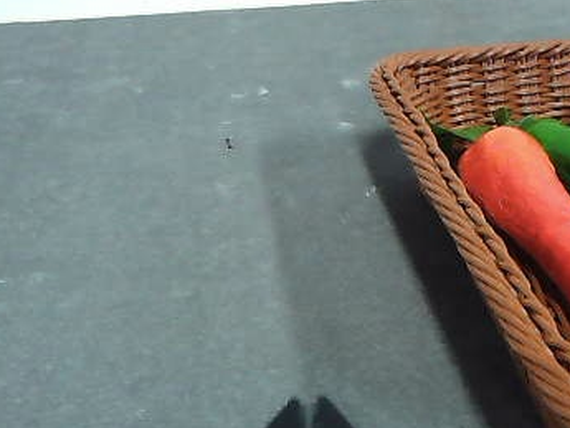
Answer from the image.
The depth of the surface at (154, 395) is 29.6 cm.
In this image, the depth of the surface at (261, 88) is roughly 55.9 cm.
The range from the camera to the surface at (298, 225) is 39.6 cm.
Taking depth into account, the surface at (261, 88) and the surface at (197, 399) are 31.4 cm apart.
